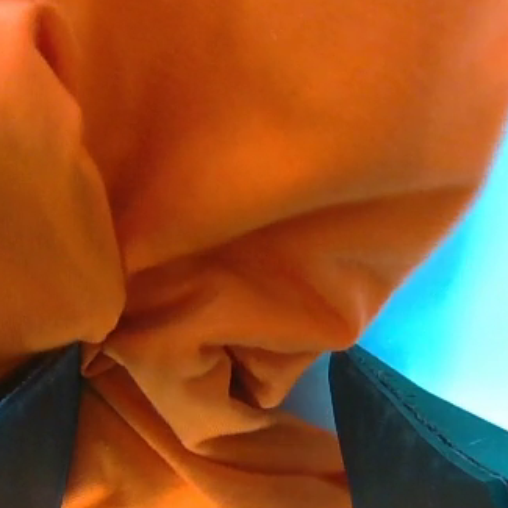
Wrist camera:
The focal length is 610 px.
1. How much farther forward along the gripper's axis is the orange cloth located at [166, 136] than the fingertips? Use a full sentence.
In the gripper's forward direction, the gap from the tips to the orange cloth located at [166, 136] measures 1.6 cm.
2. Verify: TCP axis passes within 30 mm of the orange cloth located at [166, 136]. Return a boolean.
false
